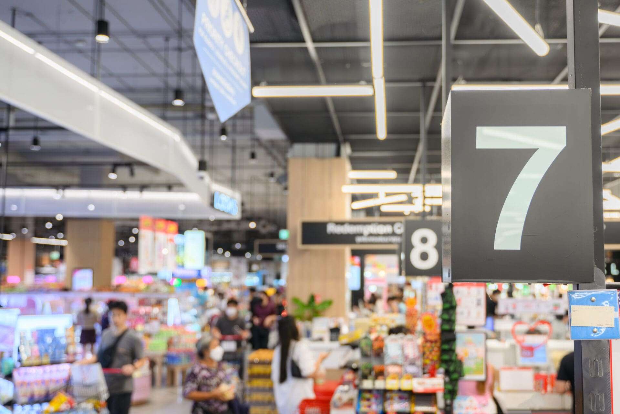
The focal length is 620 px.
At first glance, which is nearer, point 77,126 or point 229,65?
point 229,65

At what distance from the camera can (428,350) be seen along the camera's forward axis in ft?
18.3

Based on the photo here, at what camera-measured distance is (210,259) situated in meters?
42.0

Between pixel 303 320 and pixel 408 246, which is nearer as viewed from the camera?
pixel 408 246

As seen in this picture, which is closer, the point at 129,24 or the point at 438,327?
the point at 438,327

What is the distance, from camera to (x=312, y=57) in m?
7.07

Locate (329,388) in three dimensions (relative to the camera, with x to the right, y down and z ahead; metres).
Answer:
(0.26, 2.40, 8.16)

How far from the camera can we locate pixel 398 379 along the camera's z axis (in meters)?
5.46

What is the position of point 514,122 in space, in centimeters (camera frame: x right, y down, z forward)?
(74, -31, 224)

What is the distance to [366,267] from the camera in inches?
1138

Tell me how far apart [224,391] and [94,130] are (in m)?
3.84

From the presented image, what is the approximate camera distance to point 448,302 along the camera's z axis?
5457 mm

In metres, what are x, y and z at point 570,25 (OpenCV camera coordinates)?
(1.01, -0.71, 2.40)

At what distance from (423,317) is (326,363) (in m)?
4.14

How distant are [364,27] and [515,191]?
4.32 m

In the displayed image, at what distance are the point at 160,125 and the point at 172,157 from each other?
852 millimetres

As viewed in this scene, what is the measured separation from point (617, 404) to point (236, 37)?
2.53m

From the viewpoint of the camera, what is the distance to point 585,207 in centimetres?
218

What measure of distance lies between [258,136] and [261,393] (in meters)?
8.47

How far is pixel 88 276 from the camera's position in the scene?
75.8 feet

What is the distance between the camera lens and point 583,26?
7.76 ft

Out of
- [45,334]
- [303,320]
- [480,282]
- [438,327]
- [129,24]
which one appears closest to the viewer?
[480,282]

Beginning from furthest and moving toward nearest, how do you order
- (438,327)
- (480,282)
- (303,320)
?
(303,320)
(438,327)
(480,282)
